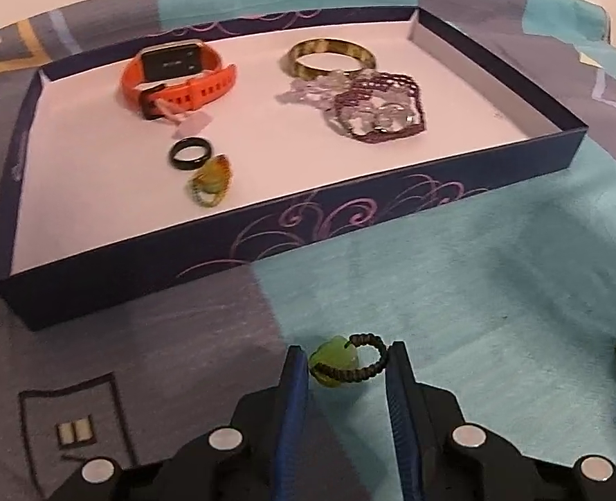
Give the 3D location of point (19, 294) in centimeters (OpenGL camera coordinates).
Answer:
(-10.3, -1.5, -12.5)

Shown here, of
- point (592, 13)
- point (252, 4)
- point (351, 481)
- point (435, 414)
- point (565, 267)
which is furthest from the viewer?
point (592, 13)

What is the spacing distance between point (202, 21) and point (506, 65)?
24.7 centimetres

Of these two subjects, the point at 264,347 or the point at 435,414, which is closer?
the point at 435,414

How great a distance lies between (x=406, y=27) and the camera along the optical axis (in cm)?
31.5

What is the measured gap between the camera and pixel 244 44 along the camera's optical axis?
0.274 metres

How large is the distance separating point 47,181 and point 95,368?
115 mm

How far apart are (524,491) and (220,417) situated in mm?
97

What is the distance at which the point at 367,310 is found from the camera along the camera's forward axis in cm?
15.7

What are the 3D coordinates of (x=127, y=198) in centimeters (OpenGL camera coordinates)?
(-8.5, 2.4, -18.7)

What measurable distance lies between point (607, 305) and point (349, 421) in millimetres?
131

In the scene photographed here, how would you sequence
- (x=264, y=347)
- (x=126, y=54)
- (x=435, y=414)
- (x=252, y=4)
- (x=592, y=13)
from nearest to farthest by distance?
(x=435, y=414), (x=264, y=347), (x=126, y=54), (x=252, y=4), (x=592, y=13)

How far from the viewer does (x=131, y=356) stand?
140 millimetres

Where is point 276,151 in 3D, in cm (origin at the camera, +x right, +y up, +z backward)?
(-1.6, 5.0, -21.3)

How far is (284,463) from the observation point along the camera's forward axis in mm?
78

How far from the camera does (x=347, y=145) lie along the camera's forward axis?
21.9cm

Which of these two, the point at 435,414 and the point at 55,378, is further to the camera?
the point at 55,378

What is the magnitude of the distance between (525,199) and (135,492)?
21.2 centimetres

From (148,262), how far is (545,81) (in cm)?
33.3

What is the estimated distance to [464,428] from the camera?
77 mm

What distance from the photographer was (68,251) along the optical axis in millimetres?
165

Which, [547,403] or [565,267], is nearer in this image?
[547,403]

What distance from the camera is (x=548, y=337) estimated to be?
0.150 m
